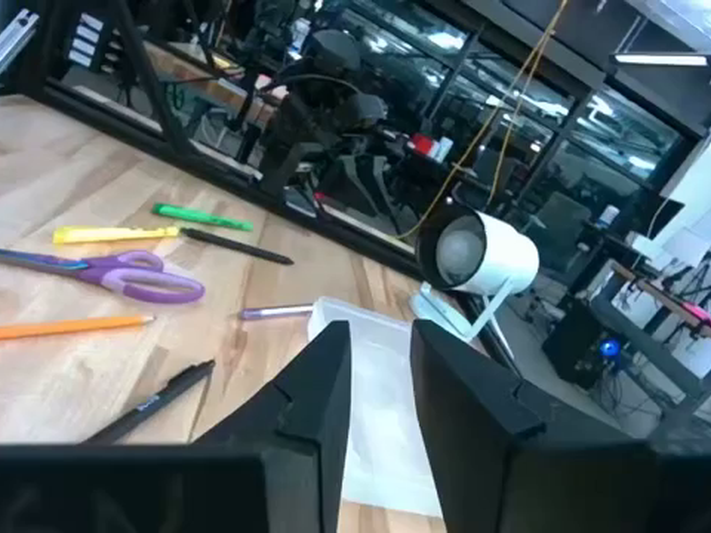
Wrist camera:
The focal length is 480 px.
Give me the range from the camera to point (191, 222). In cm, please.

58.1 cm.

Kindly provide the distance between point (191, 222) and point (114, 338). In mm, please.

265 mm.

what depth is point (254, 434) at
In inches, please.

2.4 in.

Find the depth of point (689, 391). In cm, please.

281.9 cm.

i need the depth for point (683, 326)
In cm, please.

311.1 cm.

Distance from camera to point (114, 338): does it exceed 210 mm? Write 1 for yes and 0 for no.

1

